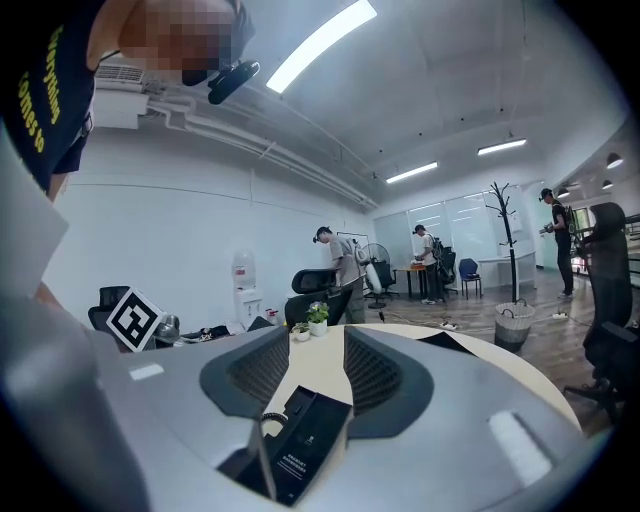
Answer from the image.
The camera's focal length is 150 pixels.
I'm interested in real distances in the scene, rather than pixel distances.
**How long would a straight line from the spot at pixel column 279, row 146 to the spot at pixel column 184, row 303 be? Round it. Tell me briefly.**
Just about 2.3 metres.

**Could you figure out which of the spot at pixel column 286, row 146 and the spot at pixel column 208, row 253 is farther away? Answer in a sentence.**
The spot at pixel column 286, row 146 is the more distant one.

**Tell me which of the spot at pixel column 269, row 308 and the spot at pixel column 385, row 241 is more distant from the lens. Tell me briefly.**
The spot at pixel column 385, row 241 lies farther out.

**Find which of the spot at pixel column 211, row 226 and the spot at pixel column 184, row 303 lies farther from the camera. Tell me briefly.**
Probably the spot at pixel column 211, row 226.

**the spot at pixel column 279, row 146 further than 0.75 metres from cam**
Yes.

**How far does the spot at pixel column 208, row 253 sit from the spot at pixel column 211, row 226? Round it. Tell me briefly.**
0.3 metres

